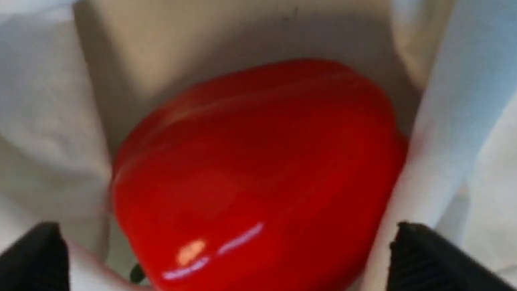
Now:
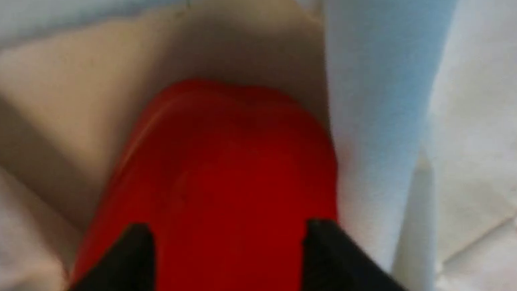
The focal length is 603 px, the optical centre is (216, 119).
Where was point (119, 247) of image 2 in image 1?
on the gripper
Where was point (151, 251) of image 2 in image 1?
on the gripper
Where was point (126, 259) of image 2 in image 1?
on the gripper
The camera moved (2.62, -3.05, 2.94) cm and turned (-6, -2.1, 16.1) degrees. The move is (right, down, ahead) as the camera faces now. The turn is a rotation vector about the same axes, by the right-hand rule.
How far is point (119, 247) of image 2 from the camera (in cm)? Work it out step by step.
Same point in image 1: it moves with the camera, so can't triangulate
Depth by eye ≈ 10.4 cm
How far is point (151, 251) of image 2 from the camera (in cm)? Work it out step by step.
Same point in image 1: it moves with the camera, so can't triangulate
Depth by eye ≈ 11.1 cm
